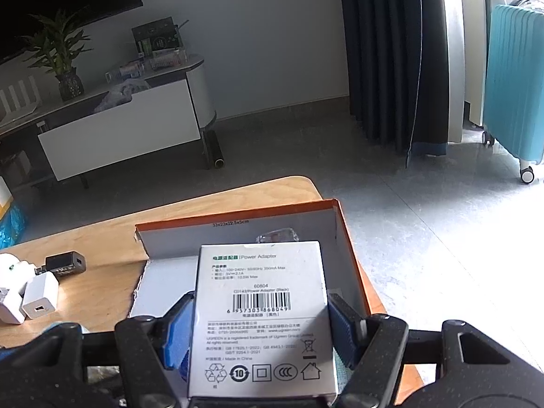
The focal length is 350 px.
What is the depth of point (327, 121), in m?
1.61
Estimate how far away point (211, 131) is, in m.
1.62
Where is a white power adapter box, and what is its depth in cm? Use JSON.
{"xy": [262, 332], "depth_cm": 11.0}
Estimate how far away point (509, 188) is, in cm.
99.5
